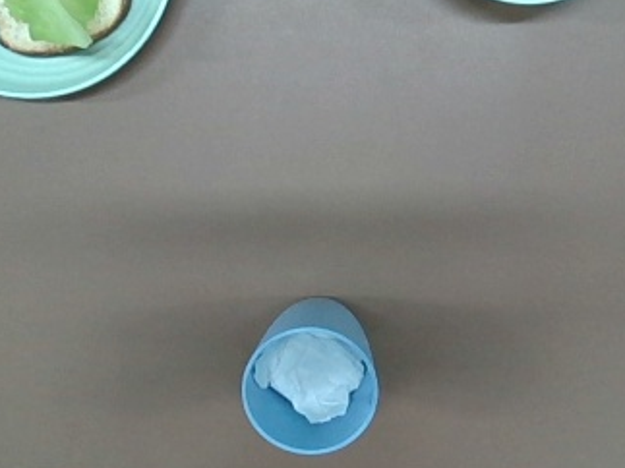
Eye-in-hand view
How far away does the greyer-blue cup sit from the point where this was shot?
47.3 cm.

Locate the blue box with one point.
No blue box in this image.

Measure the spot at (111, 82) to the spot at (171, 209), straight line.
9.5 cm.

